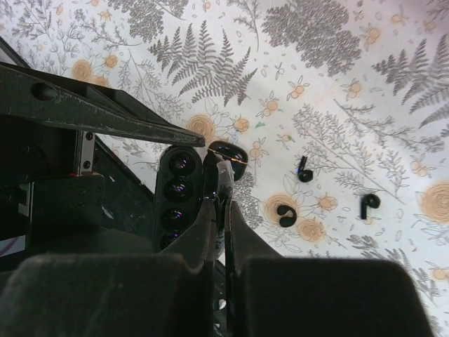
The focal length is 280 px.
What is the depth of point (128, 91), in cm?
39.6
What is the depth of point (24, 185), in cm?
15.7
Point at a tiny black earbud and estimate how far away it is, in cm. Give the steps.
Location: (370, 200)
Edges: (361, 210), (377, 196)
Size in pixels = sqrt((377 - 361)**2 + (210 - 196)**2) = 21 px
True size ~ 2.4 cm
Depth = focal length * true size / size in pixels = 280 * 2.4 / 21 = 32.0 cm
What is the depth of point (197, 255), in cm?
7.7
